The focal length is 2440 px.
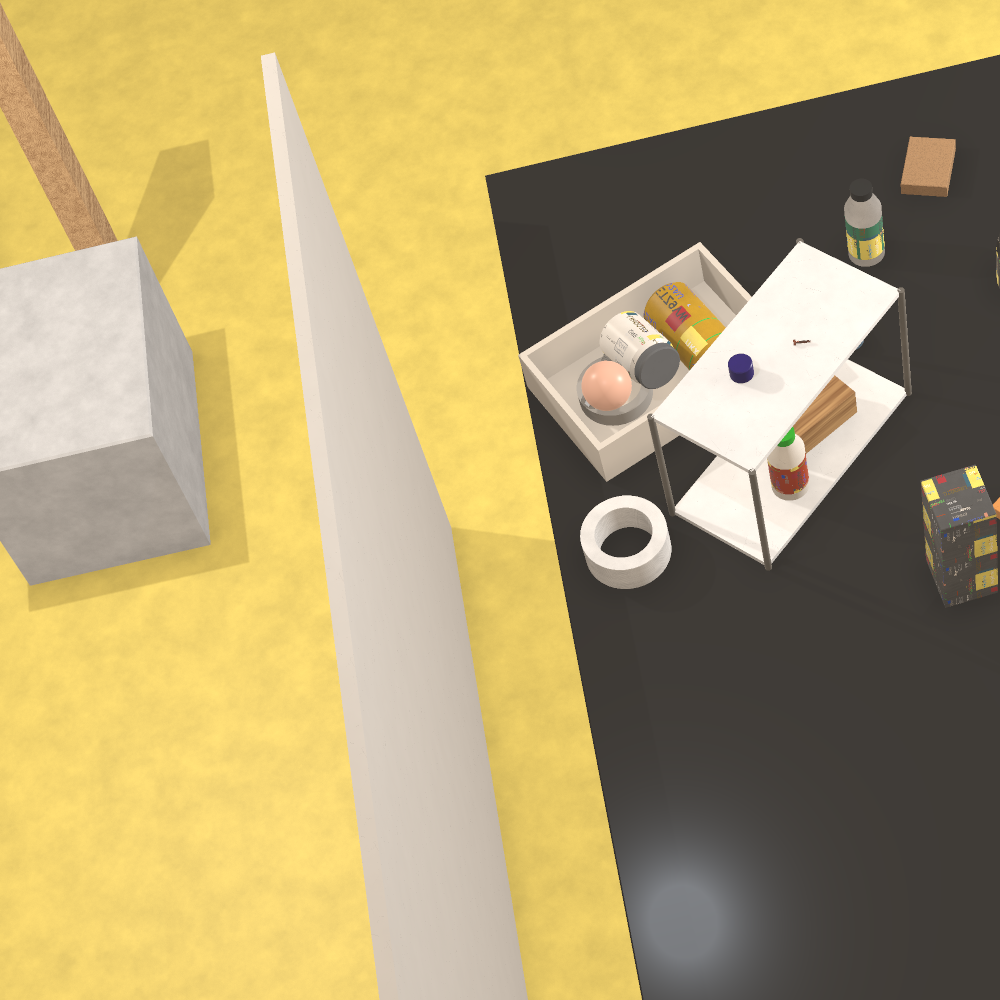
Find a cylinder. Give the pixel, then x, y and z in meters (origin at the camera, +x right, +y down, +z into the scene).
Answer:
(741, 368), at (0.298, -0.162, 3.014)

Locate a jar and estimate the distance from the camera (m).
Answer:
(683, 321), 3.286 m

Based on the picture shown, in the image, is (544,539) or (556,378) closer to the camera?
(556,378)

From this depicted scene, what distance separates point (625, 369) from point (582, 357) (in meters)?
0.150

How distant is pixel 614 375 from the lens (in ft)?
10.534

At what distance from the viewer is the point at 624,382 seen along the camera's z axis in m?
3.216

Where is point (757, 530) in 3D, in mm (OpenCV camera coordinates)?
(334, 40, 3168)

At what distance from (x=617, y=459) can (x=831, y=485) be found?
0.284m

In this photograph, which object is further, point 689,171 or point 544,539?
point 544,539

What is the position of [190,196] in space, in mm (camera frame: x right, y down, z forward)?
(-621, -609, 4900)

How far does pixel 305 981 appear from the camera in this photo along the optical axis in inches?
154.92

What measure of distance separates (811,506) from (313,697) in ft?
4.318

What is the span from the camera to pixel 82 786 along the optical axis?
420.6 cm

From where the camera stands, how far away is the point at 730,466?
10.594 ft

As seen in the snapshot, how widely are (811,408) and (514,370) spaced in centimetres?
138.3

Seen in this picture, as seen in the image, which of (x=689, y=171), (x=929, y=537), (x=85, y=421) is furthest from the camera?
(x=85, y=421)

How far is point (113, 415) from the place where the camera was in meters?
4.170

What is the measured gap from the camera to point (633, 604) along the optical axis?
3.151 metres

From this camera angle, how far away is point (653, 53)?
16.020 feet
